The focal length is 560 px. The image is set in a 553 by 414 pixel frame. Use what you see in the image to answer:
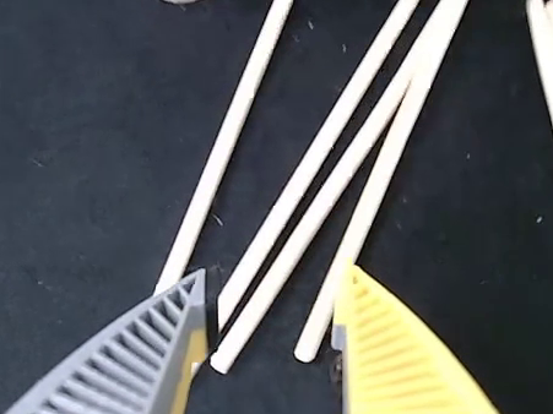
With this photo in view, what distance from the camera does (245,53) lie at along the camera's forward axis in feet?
0.616

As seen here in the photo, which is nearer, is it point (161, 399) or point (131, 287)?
point (161, 399)

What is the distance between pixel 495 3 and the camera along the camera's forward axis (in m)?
0.175

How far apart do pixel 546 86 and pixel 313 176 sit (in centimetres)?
7.1

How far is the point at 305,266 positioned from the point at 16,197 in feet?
0.344

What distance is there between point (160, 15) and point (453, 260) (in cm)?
13.0

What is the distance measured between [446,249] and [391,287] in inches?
0.74

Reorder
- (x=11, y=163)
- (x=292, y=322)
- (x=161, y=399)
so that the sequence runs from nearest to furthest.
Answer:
(x=161, y=399) → (x=292, y=322) → (x=11, y=163)

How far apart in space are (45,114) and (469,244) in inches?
5.84

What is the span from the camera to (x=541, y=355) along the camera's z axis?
0.150 meters

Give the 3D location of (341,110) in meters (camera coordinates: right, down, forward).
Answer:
(0.020, -0.030, 0.175)

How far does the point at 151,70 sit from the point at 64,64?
35mm

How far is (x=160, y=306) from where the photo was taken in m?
0.113

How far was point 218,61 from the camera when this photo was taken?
0.619 ft

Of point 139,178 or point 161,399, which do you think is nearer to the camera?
point 161,399

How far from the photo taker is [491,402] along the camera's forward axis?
0.492 feet

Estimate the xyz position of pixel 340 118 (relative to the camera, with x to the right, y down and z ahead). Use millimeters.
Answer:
(20, -28, 174)

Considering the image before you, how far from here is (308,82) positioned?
0.181 m

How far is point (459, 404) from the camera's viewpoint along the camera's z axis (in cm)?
9.0

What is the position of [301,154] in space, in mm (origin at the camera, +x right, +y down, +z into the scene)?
(8, -16, 175)

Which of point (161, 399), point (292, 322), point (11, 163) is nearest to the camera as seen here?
point (161, 399)

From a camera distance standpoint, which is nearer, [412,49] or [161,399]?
[161,399]

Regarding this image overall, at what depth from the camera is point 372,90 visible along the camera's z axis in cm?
17.6
